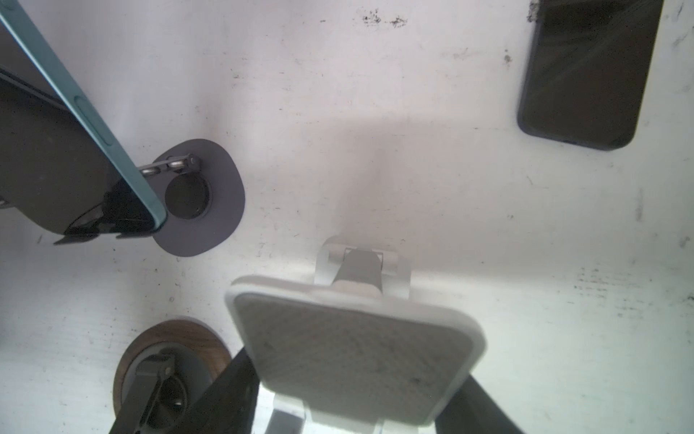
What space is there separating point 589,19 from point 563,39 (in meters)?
0.021

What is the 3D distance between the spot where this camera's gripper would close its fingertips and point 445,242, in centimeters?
11.1

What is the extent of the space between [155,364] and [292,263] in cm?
11.0

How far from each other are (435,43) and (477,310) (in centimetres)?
18.4

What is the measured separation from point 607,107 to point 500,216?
9.7cm

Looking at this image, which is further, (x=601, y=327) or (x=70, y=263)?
(x=70, y=263)

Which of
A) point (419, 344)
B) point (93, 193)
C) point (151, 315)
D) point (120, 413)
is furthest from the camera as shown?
point (151, 315)

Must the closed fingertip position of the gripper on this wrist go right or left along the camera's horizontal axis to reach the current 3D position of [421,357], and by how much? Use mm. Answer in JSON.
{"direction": "right", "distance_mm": 19}

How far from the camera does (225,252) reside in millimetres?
187

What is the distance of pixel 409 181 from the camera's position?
0.179m

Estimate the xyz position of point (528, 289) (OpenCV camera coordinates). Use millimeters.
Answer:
(126, 48, 167)

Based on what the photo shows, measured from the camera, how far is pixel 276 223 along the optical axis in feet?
0.608

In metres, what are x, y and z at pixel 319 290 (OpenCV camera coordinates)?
(-0.006, 0.017, 0.059)

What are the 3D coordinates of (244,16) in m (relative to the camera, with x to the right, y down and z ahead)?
(-0.082, -0.150, 0.198)

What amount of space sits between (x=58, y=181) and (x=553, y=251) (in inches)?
10.98

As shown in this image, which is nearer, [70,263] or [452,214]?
[452,214]

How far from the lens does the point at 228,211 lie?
18.9 centimetres

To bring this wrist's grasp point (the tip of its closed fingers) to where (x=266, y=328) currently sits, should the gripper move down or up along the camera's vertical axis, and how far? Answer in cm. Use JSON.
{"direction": "up", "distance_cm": 2.1}

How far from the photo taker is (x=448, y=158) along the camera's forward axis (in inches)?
6.98

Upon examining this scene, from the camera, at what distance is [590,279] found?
164mm

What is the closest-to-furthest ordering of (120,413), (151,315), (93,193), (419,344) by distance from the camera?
(419,344), (93,193), (120,413), (151,315)

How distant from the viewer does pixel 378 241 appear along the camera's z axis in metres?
0.178

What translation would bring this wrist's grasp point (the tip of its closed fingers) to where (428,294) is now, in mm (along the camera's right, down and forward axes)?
(59, 2, 78)

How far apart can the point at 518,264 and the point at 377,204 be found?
105 millimetres

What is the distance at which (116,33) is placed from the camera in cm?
20.7

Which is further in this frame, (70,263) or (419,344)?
(70,263)

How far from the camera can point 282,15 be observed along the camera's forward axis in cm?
19.5
